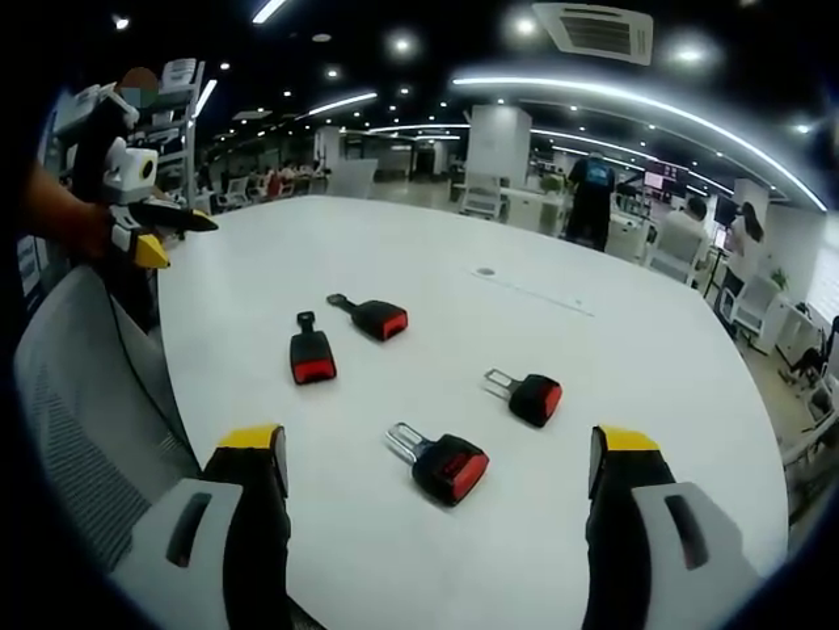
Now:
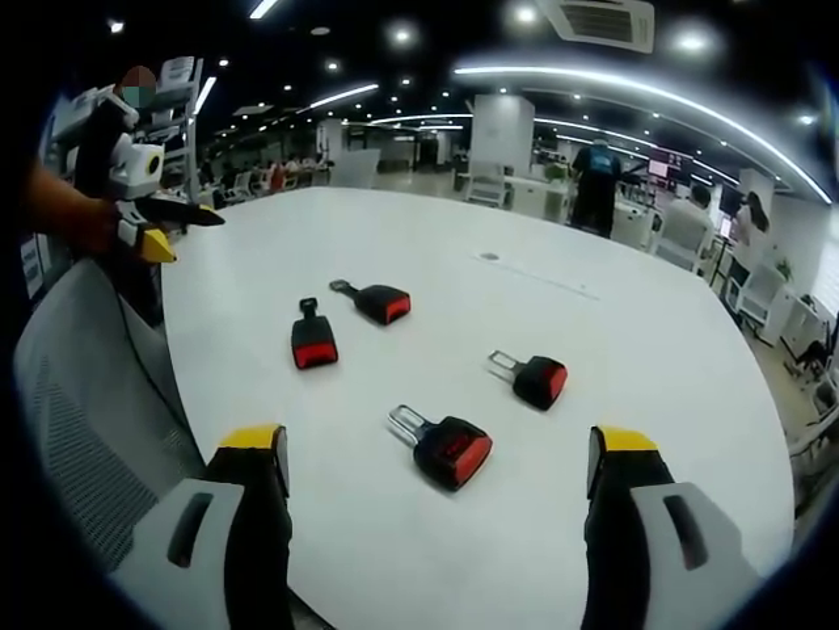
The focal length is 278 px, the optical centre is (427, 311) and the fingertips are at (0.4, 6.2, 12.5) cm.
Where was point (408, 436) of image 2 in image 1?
[407, 453]
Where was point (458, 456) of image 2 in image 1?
[456, 473]
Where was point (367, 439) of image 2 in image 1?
[366, 455]
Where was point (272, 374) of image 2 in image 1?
[269, 389]
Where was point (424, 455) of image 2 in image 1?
[423, 472]
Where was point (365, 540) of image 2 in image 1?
[364, 552]
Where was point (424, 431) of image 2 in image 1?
[422, 448]
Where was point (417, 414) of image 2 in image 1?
[415, 431]
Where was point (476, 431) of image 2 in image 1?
[473, 449]
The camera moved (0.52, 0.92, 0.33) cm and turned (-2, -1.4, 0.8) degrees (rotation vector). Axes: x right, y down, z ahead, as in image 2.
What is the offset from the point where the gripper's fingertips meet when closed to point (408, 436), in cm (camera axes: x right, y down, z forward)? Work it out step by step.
Same point in image 1: (407, 453)
Lens distortion: small
Corrected for the turn = (407, 453) rotated by (2, 1.4, -0.8) degrees = (416, 441)
Shift in x = 416 - 408 = 8 px, too small to triangulate
Depth by eye ≈ 22.7 cm
Right of the camera ≈ -1.7 cm
Down from the camera ≈ 11.0 cm
From the fingertips = (right, down, depth) - fingertips = (-1.7, 11.0, 22.7) - (0.4, 6.2, 12.5) = (-2.1, 4.8, 10.2) cm
Between the fingers? no
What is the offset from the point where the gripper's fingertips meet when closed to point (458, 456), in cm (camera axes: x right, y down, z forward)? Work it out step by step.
Same point in image 1: (456, 473)
Lens distortion: too large to triangulate
Depth by eye ≈ 18.2 cm
Right of the camera ≈ 2.2 cm
Down from the camera ≈ 10.5 cm
From the fingertips = (right, down, depth) - fingertips = (2.2, 10.5, 18.2) - (0.4, 6.2, 12.5) = (1.8, 4.3, 5.7) cm
Between the fingers? no
